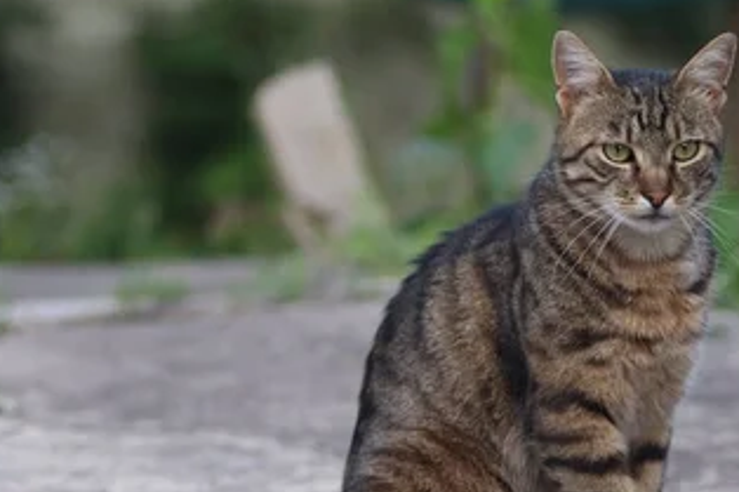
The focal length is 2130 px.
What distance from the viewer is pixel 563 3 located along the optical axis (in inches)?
332

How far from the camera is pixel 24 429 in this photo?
4.72 m

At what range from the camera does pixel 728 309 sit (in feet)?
19.4

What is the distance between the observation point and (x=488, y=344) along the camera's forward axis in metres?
3.41

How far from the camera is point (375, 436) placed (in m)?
3.41

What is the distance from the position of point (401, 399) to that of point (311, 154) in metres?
3.95

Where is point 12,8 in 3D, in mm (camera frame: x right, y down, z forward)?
(-1573, -1049, 9517)

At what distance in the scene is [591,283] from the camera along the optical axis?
10.8 ft

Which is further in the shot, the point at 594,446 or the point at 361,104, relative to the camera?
the point at 361,104

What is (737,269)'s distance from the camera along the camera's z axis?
633 cm

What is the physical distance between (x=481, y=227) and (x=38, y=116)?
6385mm

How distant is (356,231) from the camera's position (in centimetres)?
665

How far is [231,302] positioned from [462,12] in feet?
12.0

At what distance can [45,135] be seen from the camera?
9590mm

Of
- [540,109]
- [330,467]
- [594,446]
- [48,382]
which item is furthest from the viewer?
[540,109]

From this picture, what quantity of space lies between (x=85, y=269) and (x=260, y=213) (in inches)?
76.7

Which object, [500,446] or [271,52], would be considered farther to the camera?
[271,52]

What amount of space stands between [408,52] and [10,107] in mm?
1839

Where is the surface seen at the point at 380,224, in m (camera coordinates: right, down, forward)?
(0.03, -0.07, 6.72)

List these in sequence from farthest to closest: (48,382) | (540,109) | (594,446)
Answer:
(540,109), (48,382), (594,446)

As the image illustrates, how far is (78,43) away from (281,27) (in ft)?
3.03

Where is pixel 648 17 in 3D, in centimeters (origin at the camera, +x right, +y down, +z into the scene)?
(132, -108, 1005)
